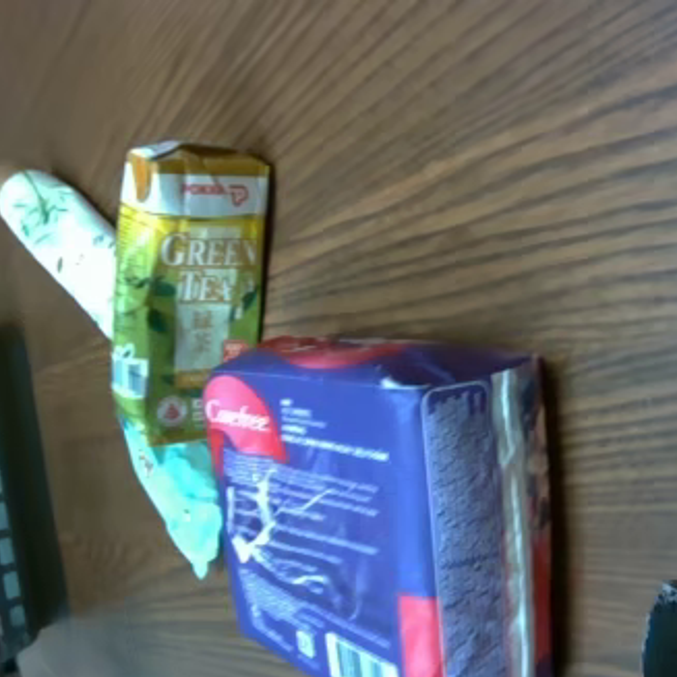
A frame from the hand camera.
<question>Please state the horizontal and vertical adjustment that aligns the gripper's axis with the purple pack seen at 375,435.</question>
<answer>Move 0.016 metres right and 0.025 metres down.</answer>
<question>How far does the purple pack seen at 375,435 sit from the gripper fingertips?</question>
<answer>0.098 metres in a straight line.</answer>
